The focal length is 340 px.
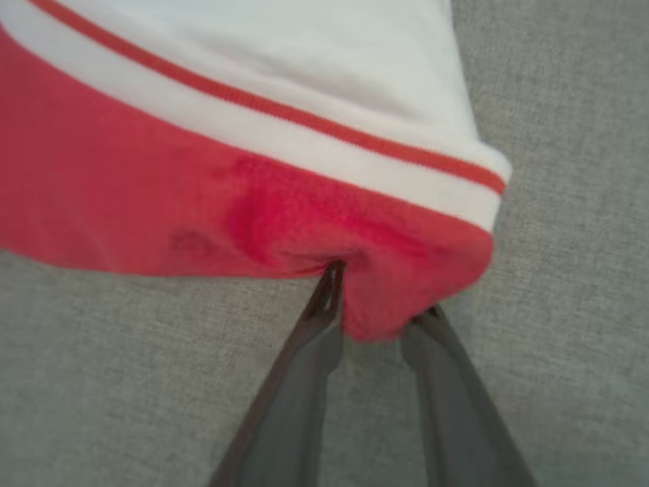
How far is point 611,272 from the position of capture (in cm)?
8.9

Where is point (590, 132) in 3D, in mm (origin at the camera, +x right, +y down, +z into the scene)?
(81, -34, 94)

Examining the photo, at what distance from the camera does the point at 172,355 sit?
0.102 m

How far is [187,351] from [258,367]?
0.021 m

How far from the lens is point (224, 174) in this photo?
89mm

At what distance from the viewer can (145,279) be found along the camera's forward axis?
105 mm

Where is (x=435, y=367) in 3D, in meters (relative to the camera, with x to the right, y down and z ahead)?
(0.022, 0.025, 0.066)

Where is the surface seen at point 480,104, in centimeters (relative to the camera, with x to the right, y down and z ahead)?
(4.7, -4.2, 9.8)

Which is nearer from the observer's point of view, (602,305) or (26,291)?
(602,305)

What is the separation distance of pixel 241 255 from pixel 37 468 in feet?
0.309

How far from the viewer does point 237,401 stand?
99mm

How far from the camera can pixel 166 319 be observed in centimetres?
10.3

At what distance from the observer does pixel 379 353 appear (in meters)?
0.095

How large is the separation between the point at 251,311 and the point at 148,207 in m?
0.039

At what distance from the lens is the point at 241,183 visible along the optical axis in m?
0.088

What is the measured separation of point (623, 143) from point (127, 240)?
14.7cm

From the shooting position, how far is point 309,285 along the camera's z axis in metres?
0.098

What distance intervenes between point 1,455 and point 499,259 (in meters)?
0.166

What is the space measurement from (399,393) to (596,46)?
0.124 metres
